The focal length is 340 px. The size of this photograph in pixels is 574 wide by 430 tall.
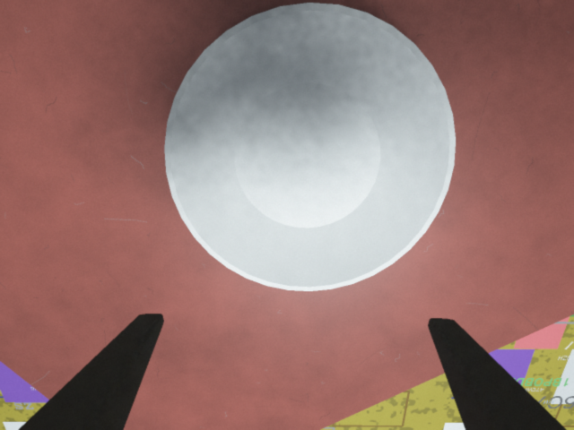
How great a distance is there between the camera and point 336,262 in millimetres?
207

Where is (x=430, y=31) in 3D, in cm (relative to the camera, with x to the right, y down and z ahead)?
(7.4, -9.5, 17.6)

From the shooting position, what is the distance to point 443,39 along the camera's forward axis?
177 mm

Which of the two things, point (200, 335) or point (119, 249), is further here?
point (200, 335)

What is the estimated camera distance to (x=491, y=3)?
0.171m

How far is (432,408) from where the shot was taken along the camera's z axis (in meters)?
0.276

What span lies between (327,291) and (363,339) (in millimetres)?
50

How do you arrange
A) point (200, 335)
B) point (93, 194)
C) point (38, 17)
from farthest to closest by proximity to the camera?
point (200, 335), point (93, 194), point (38, 17)

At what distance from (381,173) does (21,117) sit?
0.208m

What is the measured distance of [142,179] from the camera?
0.672 feet

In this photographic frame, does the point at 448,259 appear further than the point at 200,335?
No

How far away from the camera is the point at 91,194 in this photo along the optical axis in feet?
0.683

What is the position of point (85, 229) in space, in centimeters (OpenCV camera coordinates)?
(-12.9, 0.9, 21.7)

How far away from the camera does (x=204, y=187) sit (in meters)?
0.191

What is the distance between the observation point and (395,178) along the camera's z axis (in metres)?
0.195

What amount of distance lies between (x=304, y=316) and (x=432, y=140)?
0.144 m
